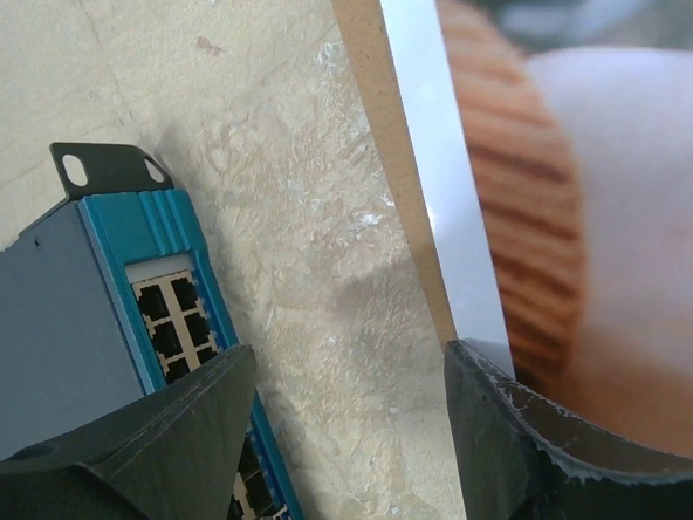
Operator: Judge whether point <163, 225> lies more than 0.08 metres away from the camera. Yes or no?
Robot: Yes
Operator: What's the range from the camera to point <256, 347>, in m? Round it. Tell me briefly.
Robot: Approximately 0.20 metres.
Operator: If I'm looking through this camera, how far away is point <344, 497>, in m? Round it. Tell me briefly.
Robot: Close to 0.19 metres.
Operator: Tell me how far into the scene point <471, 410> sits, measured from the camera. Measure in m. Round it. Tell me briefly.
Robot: 0.11 metres from the camera.
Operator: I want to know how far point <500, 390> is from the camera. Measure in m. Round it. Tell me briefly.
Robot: I'd say 0.10 metres.
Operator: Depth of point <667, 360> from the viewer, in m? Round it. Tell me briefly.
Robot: 0.12 metres from the camera.
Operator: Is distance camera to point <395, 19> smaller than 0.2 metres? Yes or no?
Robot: Yes
